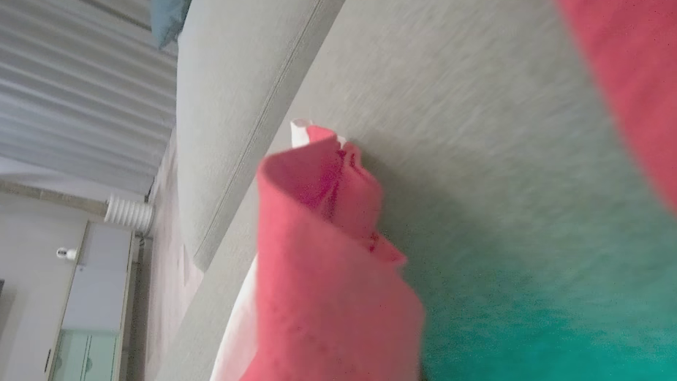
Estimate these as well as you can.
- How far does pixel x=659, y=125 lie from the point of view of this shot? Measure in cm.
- 7.1 cm.
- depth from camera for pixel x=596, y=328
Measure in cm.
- 7.2 cm.
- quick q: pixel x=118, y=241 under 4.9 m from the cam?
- Yes.
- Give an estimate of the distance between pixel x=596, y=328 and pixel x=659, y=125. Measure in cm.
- 4.3 cm.
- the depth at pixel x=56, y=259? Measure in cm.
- 274.3 cm.
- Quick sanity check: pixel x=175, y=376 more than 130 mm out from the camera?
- Yes.
